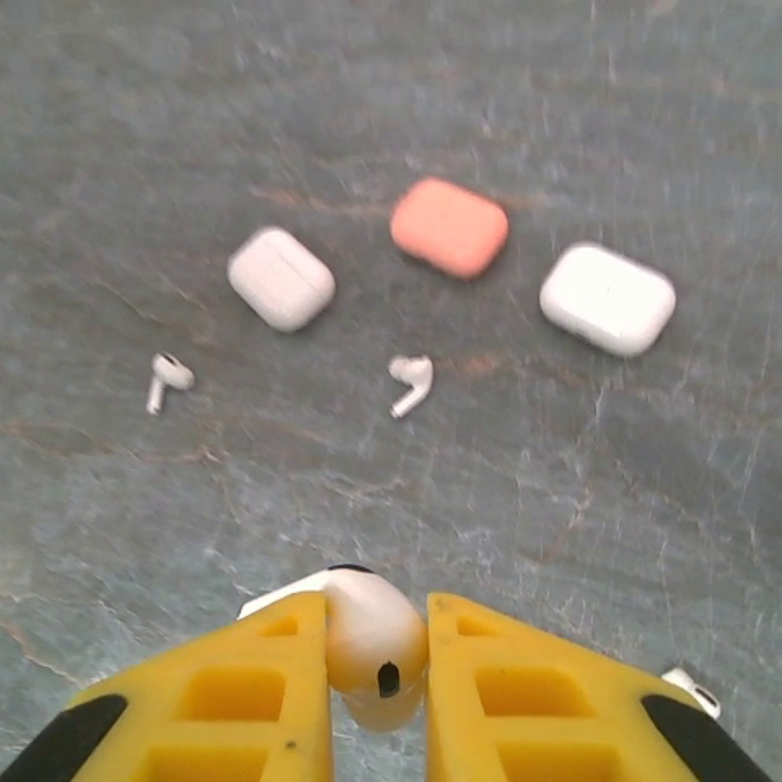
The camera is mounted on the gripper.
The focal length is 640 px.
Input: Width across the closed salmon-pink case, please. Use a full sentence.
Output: From the image, the width of the closed salmon-pink case is estimated at 4.4 cm.
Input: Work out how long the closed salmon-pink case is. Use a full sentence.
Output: The span of the closed salmon-pink case along its longest direction is 6.3 cm.
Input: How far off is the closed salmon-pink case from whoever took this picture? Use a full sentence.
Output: From the viewpoint of this photo, the closed salmon-pink case is 33.5 cm away.
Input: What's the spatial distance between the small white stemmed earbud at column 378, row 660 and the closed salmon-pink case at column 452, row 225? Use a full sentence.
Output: As the crow flies, the small white stemmed earbud to the closed salmon-pink case is 28.3 cm.
